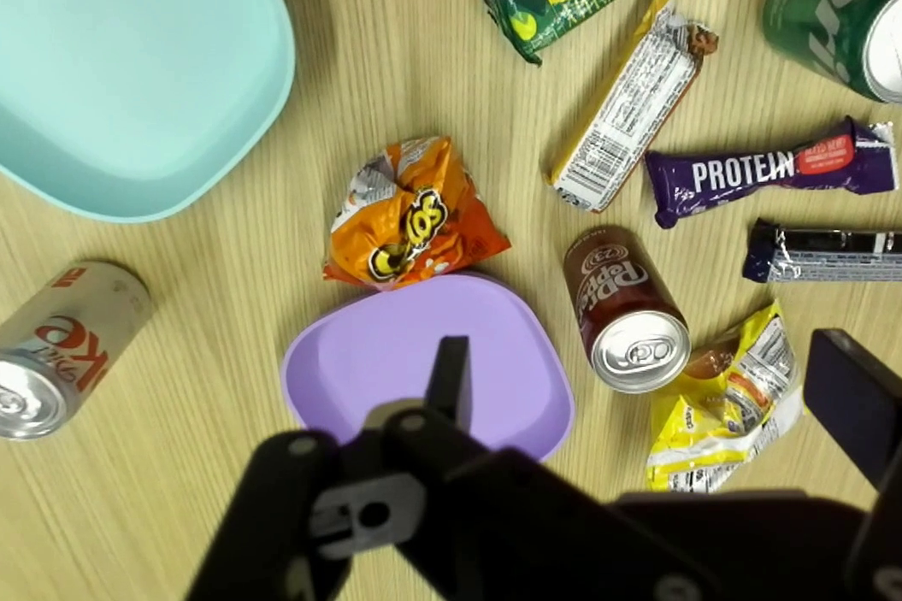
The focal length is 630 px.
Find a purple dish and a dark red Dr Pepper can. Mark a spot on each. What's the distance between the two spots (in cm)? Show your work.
Purple dish: pixel (389, 341), depth: about 44.5 cm
Dark red Dr Pepper can: pixel (621, 299), depth: about 33.3 cm
Gap in the image plane: about 15.0 cm
Depth gap = 44.5 - 33.3 = 11.2 cm
Distance = sqrt(gap in the image plane^2 + depth gap^2) = sqrt(15.0^2 + 11.2^2) = 18.7 cm
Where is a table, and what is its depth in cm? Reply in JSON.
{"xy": [226, 268], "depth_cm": 41.2}
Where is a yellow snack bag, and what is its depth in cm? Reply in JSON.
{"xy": [730, 404], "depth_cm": 43.6}
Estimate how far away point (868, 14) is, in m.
0.256
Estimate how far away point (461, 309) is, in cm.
43.4
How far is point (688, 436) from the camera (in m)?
0.431
